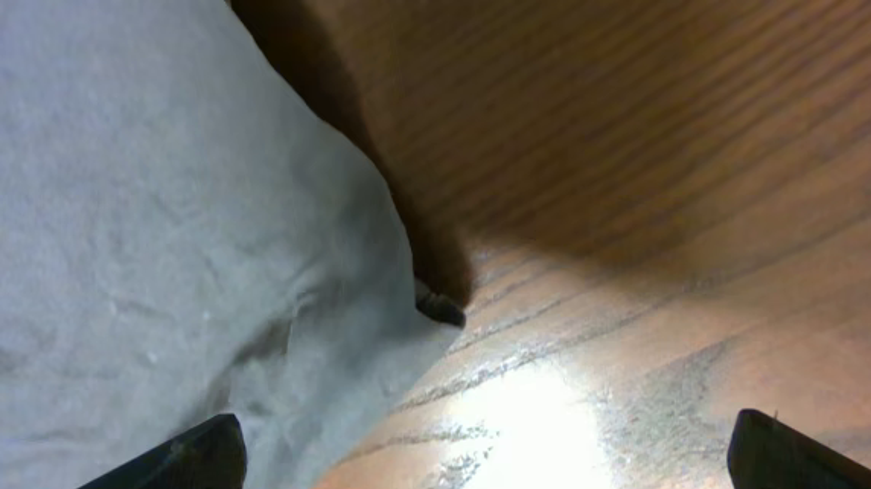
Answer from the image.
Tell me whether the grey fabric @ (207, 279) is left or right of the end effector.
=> Left.
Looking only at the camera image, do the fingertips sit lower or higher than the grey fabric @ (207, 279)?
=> Lower.
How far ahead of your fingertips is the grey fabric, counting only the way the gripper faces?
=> 0.076 meters.
